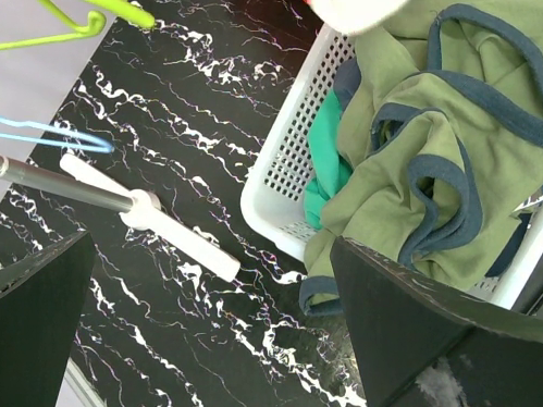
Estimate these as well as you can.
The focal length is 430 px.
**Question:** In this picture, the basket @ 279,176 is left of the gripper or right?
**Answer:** Right.

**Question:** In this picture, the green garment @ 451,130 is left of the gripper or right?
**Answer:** Right.

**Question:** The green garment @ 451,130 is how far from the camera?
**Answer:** 302mm.

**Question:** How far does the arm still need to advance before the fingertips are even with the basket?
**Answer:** 246mm.

